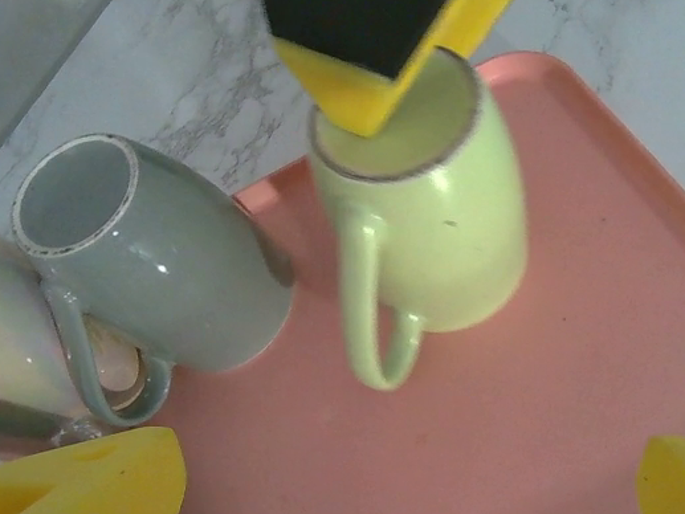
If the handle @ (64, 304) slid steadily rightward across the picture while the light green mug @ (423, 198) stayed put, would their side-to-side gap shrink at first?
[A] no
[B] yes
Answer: B
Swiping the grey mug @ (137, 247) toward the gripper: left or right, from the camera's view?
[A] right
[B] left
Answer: A
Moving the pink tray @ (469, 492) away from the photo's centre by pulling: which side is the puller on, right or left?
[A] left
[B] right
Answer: B
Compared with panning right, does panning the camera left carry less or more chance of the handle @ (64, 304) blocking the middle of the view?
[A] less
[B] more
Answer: B
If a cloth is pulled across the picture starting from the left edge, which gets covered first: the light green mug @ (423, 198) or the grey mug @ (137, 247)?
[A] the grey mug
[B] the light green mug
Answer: A
